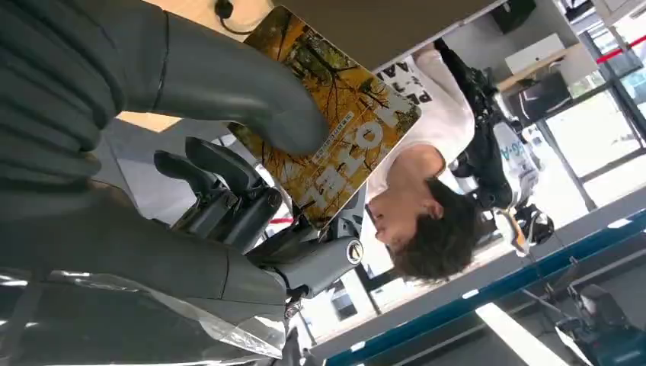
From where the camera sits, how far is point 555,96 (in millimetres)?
1639

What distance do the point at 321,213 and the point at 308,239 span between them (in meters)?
0.01

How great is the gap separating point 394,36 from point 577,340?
5.810 feet

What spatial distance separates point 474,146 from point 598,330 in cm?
96.0

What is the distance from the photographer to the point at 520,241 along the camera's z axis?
1.62 m

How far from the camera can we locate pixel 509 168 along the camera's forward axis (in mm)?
1488

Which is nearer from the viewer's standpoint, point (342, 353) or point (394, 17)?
point (394, 17)

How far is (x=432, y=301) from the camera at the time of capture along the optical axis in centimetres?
324.4

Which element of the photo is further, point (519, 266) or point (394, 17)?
point (519, 266)

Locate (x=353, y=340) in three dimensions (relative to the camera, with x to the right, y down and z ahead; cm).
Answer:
(30.7, 156.1, 330.6)

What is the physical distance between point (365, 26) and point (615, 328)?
5.902 feet

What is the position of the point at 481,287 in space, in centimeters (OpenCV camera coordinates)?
(152.1, 97.6, 314.4)

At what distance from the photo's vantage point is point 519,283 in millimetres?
3024

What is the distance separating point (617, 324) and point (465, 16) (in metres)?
1.78

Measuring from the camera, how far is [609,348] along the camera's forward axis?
53.74 inches

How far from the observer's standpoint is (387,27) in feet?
1.01

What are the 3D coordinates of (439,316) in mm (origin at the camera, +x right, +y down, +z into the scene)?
(1117, 1261, 3165)

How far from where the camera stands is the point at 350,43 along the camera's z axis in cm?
32.5

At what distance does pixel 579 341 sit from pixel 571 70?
125.2 centimetres

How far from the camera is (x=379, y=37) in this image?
0.31 meters
